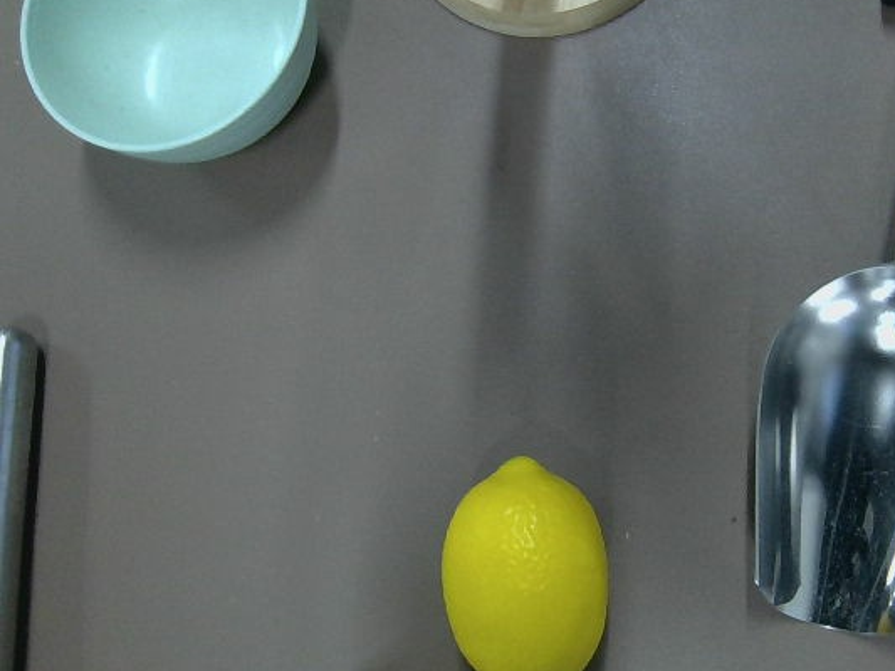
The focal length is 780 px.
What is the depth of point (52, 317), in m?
0.39
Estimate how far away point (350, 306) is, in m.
0.37
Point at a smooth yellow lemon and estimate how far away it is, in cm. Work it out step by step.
Position in the image: (524, 564)
Edge pixels: (472, 664), (580, 494)
Size in the image = sqrt((580 - 472)^2 + (664 - 494)^2) = 201 px
True size ≈ 7.4 cm
Depth = focal length * true size / size in the image = 780 * 7.4 / 201 = 28.7 cm
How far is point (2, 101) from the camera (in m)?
0.41
